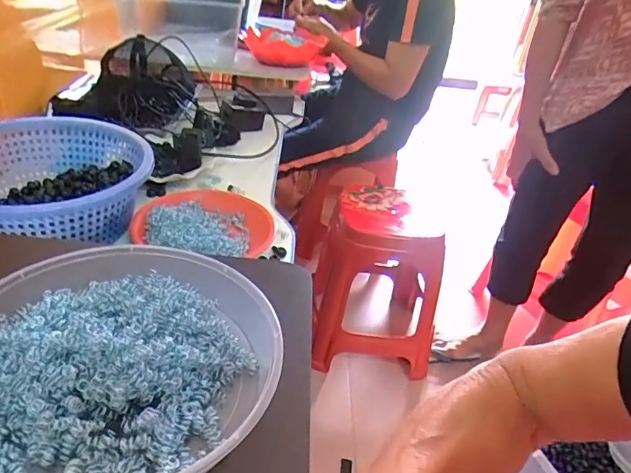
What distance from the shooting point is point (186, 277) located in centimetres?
43.5

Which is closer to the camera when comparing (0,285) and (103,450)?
(103,450)

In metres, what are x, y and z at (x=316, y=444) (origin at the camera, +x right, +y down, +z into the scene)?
(0.001, 0.584, 1.384)

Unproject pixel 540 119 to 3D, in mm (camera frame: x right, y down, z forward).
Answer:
(454, -238, 1031)

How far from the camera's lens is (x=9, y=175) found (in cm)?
72.7

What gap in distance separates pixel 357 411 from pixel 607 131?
927 mm

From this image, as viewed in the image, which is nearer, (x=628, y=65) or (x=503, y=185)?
(x=628, y=65)

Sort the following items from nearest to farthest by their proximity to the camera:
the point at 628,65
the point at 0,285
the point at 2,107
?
the point at 0,285
the point at 2,107
the point at 628,65

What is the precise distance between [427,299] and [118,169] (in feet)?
2.888

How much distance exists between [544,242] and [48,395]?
3.821 ft

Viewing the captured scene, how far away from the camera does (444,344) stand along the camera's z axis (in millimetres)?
1473

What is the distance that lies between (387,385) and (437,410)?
1129mm

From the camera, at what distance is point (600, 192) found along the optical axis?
1126mm

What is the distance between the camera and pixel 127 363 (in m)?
0.328

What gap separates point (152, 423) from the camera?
0.307m

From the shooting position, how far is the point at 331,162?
5.406 feet

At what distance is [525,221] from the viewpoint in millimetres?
1167

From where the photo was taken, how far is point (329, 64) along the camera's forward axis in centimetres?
253.6

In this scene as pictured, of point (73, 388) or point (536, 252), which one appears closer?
point (73, 388)

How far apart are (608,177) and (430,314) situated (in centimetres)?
52.0

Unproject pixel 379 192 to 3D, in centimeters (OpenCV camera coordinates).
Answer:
(17.4, -12.0, 136.1)

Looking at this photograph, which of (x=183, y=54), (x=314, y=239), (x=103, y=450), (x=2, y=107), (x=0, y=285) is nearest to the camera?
(x=103, y=450)

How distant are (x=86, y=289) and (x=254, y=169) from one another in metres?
0.549
